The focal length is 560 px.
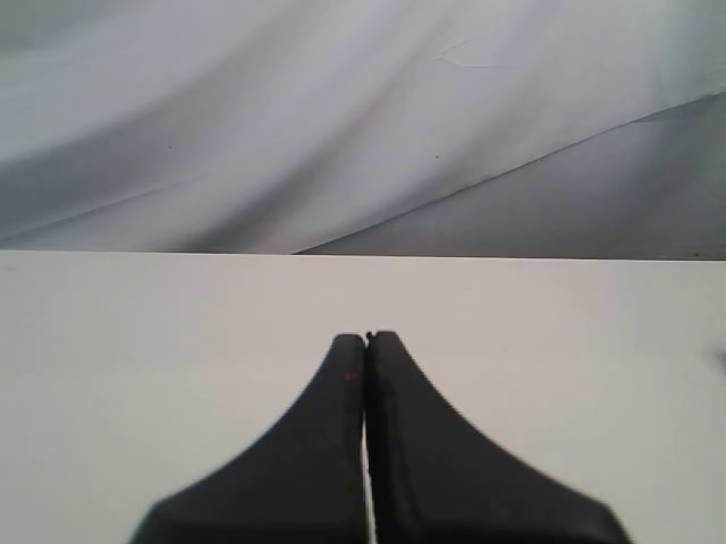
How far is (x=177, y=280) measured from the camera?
0.644 m

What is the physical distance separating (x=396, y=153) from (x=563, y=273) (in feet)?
1.162

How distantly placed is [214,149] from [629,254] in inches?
30.83

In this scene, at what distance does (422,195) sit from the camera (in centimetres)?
96.4

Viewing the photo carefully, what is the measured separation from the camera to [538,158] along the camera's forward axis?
0.963 meters

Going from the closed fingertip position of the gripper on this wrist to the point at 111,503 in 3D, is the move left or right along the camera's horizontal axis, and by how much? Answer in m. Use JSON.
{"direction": "left", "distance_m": 0.160}

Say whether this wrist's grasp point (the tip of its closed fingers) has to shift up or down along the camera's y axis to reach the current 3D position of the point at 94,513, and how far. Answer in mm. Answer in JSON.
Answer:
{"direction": "down", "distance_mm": 134}

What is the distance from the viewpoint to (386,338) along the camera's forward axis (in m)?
0.116

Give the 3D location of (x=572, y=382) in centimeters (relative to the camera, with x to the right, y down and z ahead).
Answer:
(18.3, 11.7, 48.6)

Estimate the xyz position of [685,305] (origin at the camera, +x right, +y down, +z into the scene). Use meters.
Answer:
(0.361, 0.065, 0.627)

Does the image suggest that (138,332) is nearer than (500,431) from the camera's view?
No

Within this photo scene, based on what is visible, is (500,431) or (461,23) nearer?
(500,431)

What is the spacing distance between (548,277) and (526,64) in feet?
1.278

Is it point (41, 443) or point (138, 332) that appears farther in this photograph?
point (138, 332)

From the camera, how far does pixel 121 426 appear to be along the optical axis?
421 mm

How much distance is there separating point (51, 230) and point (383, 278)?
1.890ft

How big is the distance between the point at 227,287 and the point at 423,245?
1.538 ft

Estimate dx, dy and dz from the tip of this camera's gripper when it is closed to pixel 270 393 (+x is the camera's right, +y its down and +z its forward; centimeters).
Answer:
(-7.6, 8.9, 34.1)

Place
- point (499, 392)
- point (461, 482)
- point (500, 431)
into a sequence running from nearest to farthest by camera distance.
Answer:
point (461, 482) < point (500, 431) < point (499, 392)

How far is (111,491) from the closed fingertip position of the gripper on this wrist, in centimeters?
32.3

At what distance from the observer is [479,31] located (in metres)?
0.864

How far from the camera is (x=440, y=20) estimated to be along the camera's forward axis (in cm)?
85.3

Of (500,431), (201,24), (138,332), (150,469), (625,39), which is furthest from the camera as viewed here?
(625,39)

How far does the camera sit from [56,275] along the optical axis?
2.119 feet

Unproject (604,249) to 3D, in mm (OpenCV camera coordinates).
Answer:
(460, 6, 1064)

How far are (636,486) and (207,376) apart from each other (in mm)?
336

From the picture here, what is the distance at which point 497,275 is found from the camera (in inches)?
26.77
